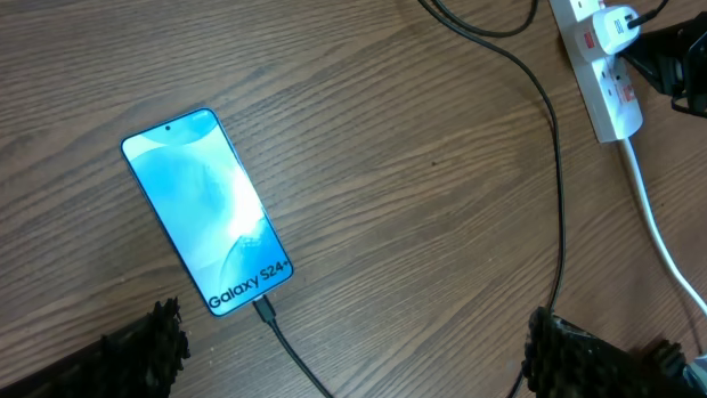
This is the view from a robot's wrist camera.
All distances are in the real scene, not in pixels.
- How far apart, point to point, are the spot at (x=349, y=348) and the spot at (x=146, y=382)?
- ~10.9 in
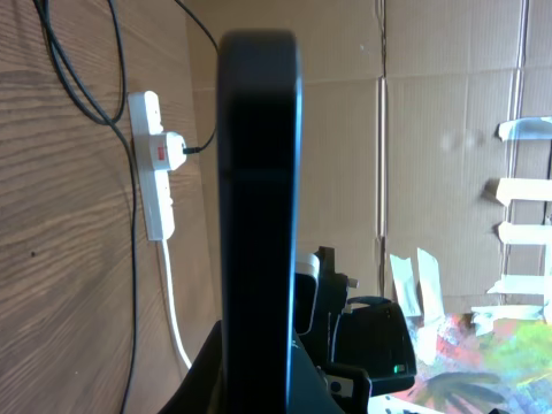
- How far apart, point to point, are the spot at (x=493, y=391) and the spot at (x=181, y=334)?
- ~36.3 in
